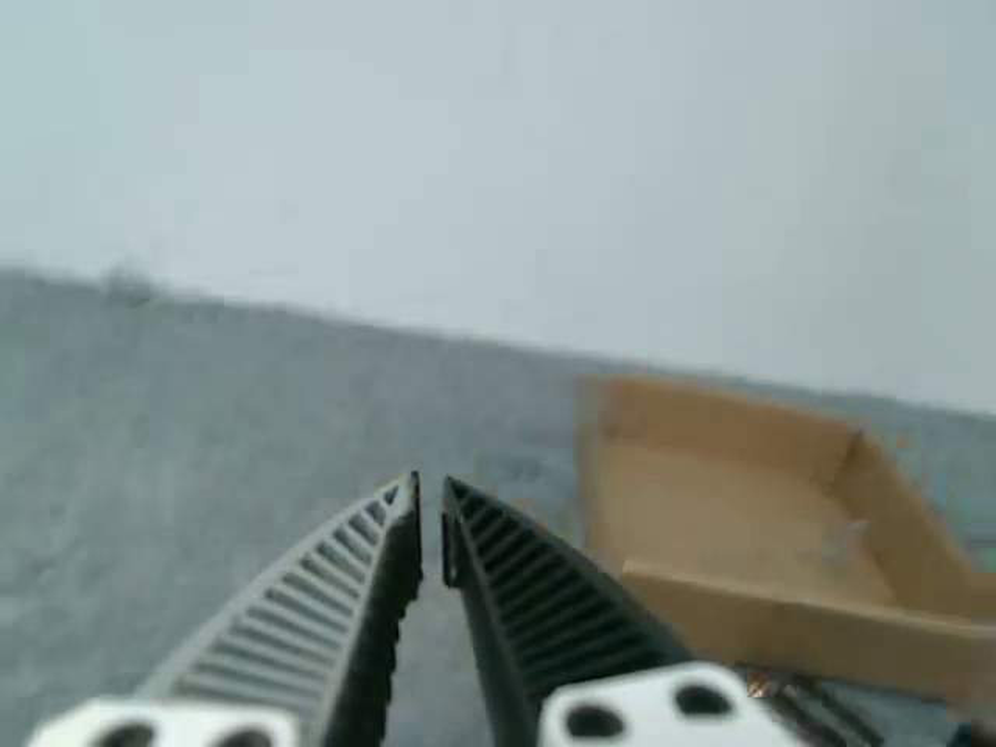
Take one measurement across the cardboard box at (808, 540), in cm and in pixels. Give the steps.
True span: about 16.7 cm
Opposite edges: (584, 502), (972, 568)
Span in pixels = sqrt((972 - 584)^2 + (568 - 502)^2) = 394 px
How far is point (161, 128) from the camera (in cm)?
40.6
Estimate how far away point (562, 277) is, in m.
0.469
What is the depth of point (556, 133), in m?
0.420
